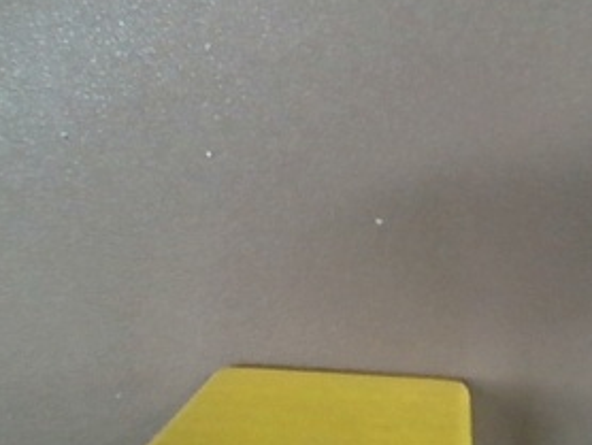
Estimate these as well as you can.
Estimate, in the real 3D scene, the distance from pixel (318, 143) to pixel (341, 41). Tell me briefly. The distance of pixel (318, 143) from pixel (341, 41) is about 1.9 cm.
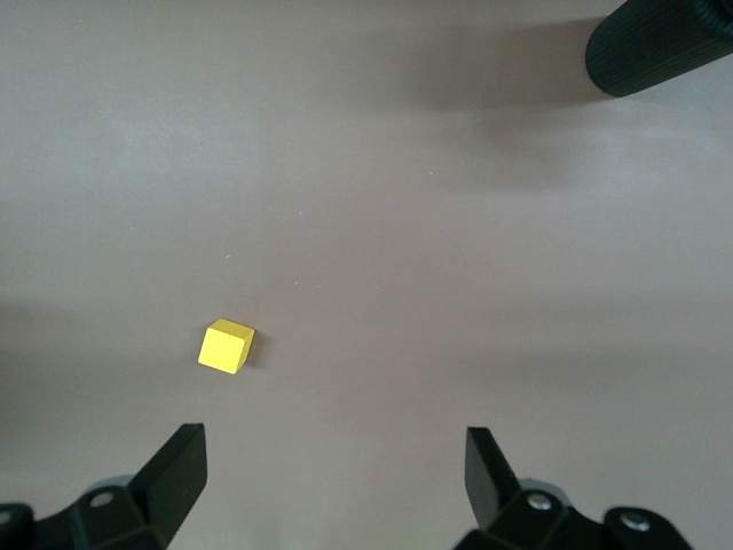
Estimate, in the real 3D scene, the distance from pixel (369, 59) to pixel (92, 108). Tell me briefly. The distance of pixel (369, 59) from pixel (92, 108) is about 35.4 cm.
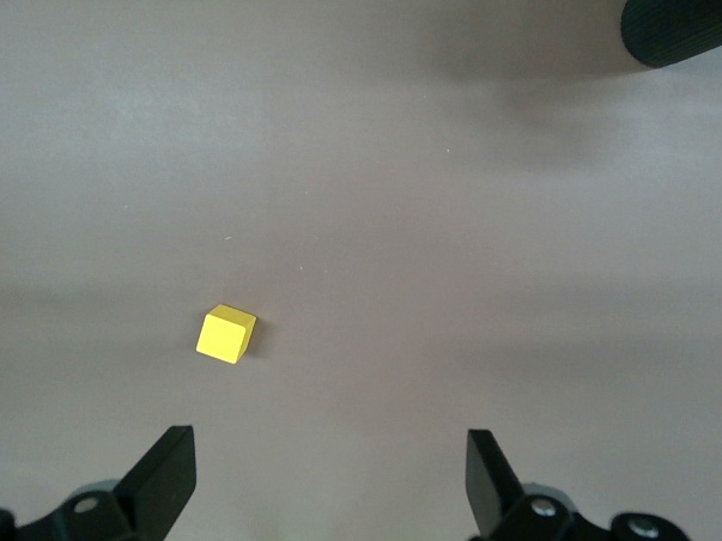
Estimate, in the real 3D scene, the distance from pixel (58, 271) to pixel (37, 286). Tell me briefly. The distance of pixel (58, 271) from pixel (37, 286) is about 3.6 cm.
